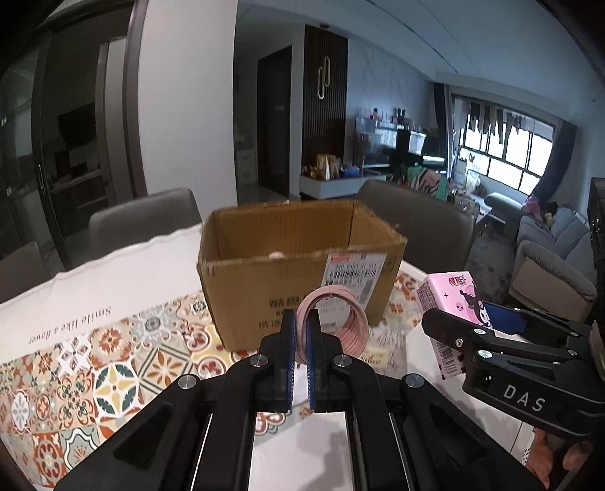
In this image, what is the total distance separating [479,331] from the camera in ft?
0.312

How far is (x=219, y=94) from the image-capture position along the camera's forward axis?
3.547ft

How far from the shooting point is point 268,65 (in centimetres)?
241.7

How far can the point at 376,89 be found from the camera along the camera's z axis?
2.565m

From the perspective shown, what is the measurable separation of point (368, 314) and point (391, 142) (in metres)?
3.667

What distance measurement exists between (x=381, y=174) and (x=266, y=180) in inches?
66.61

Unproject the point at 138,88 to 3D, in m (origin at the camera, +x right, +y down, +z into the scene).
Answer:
(-0.875, -0.919, 0.779)

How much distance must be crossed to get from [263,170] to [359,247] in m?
3.460

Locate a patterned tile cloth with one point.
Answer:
(75, 363)

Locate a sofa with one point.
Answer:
(548, 257)

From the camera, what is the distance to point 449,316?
0.386 feet

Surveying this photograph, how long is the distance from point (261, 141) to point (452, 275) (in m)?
3.599

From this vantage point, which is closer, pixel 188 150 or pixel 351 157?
pixel 188 150

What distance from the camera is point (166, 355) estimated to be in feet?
0.889

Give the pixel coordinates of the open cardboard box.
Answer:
(303,287)

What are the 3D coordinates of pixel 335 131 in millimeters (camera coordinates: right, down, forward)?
(444, -1558, 2558)

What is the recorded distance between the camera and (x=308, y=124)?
2.326 meters

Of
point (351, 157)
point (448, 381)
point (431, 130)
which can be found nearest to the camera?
point (448, 381)

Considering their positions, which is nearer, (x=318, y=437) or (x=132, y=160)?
(x=318, y=437)

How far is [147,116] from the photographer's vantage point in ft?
2.966

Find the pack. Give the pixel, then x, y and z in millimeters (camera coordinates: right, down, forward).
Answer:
[450,298], at (100, 28, 130)
